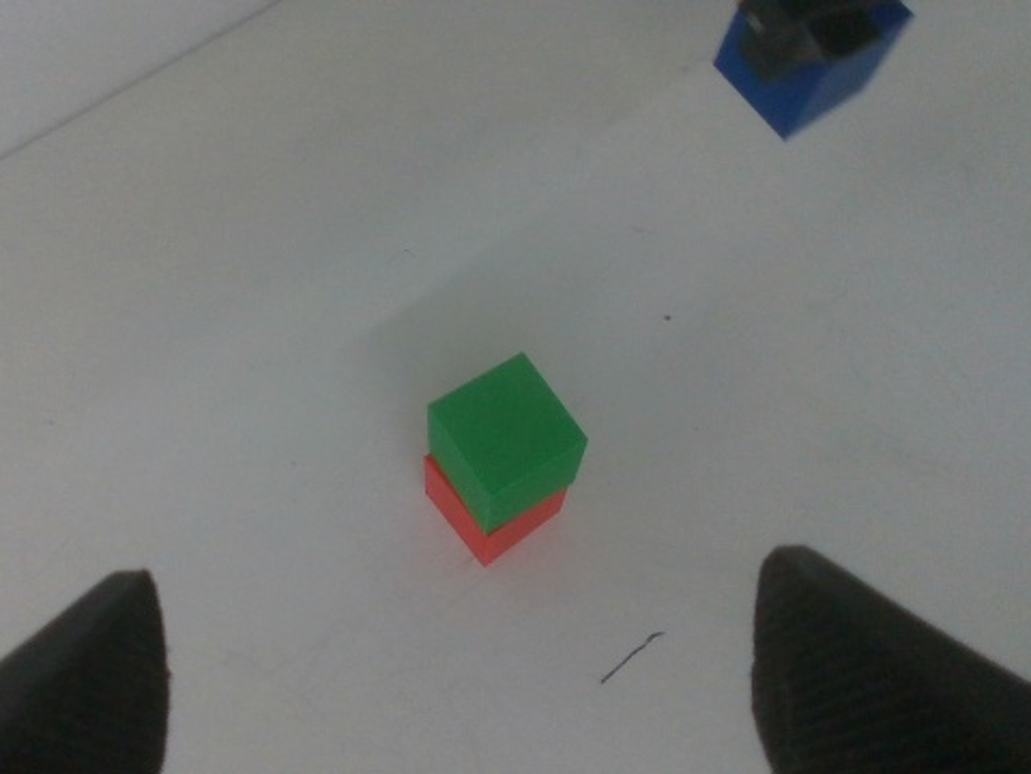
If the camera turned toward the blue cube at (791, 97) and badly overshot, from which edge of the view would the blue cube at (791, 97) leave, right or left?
Left.
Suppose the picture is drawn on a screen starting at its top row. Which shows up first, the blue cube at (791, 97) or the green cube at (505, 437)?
The blue cube.
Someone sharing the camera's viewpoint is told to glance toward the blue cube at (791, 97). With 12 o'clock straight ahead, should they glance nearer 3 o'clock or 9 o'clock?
3 o'clock.
